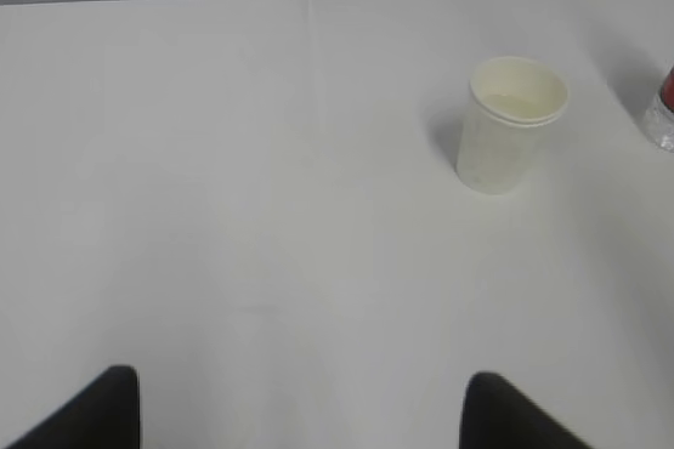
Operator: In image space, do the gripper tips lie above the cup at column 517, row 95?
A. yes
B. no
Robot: B.
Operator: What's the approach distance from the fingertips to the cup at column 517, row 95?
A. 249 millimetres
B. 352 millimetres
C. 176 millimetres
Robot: B.
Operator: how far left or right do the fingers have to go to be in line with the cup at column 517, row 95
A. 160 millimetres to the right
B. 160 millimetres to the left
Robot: A.
